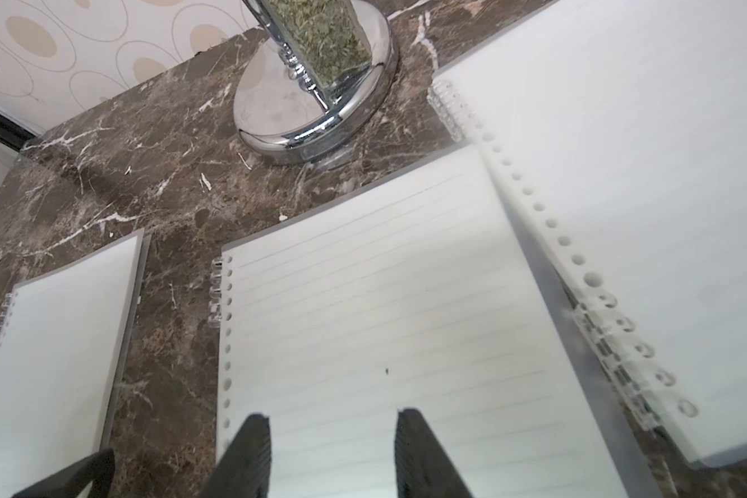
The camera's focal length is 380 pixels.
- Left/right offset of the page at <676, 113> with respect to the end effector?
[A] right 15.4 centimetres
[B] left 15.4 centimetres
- [A]
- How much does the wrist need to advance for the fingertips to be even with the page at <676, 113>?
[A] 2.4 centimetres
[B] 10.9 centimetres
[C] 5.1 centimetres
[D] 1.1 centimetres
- [B]
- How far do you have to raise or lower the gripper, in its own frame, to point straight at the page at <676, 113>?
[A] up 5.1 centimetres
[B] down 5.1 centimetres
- [A]
